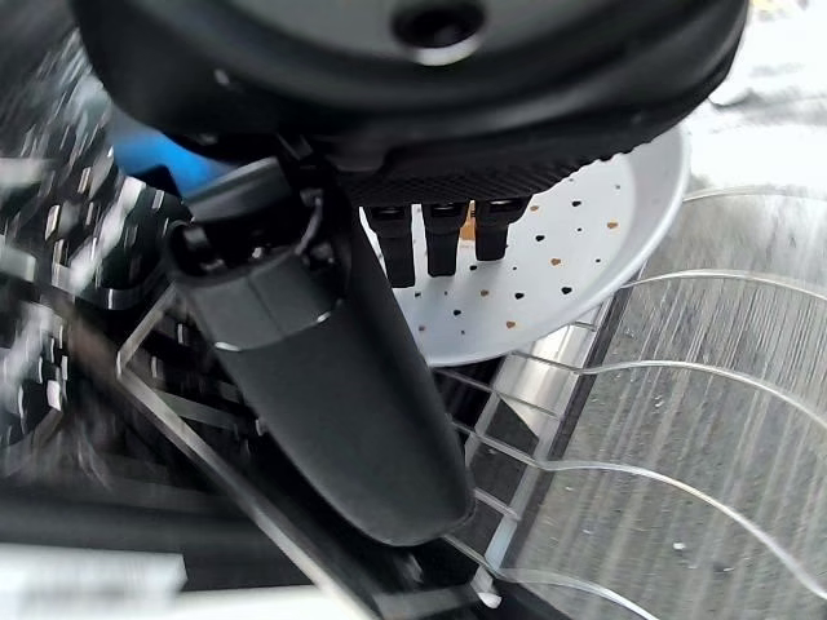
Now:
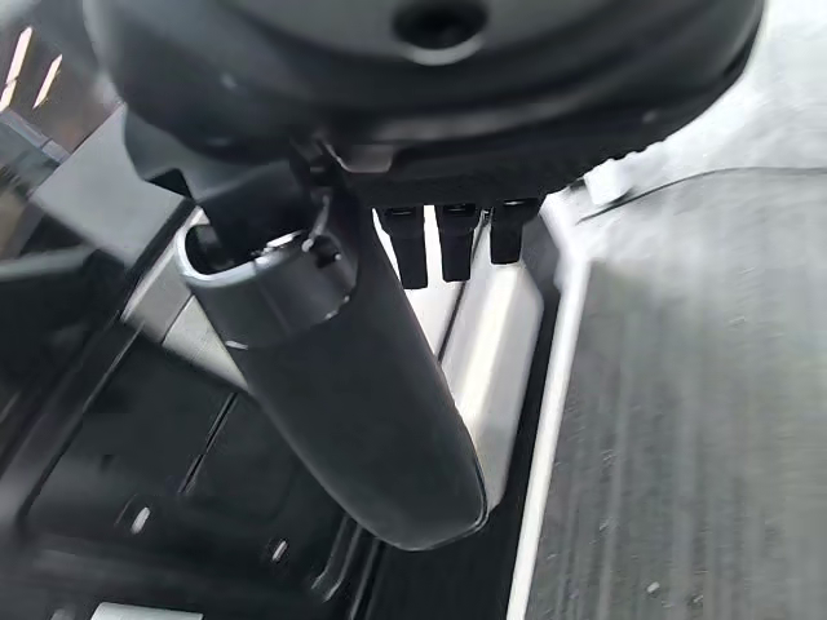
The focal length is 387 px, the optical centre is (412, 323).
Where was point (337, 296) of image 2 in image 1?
moved
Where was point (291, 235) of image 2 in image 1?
moved
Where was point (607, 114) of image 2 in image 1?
on the gripper
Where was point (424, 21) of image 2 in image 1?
on the gripper
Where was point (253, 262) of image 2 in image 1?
moved
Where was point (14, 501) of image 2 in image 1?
out of view
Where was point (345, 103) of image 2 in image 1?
on the gripper
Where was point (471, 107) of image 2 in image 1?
on the gripper
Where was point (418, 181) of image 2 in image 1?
on the gripper
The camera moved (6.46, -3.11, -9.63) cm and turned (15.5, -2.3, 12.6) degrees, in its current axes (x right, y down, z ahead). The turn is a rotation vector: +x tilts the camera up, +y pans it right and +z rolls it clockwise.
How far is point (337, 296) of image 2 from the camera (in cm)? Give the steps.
Same point in image 1: it moved, so can't triangulate
Estimated depth ≈ 6.5 cm
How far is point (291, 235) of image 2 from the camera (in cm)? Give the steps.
Same point in image 1: it moved, so can't triangulate
Estimated depth ≈ 6.2 cm
